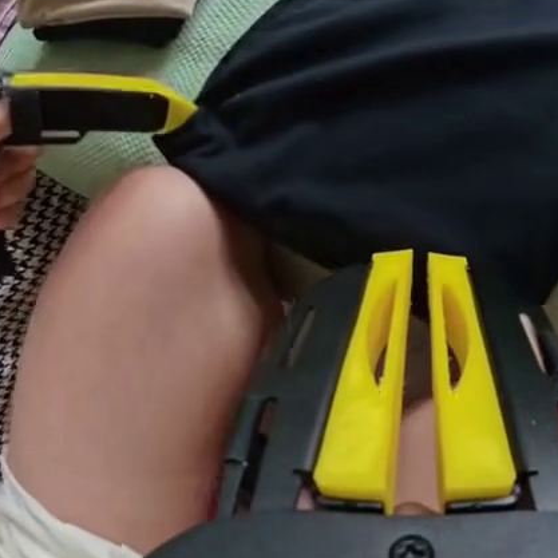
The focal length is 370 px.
What depth does the camera see the point at (325, 126) at? Give it in millimetres. Format: JSON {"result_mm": 220}
how far away is the point at (245, 367) from the camera in this shot
Give it in millimetres. Format: JSON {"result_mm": 242}
Work out how far the point at (343, 462) is from the camera's viewpoint. Give it in millimetres. Format: JSON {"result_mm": 64}
Which would the camera see as farther away: the point at (333, 212) or the point at (127, 22)? Format: JSON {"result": "point at (127, 22)"}
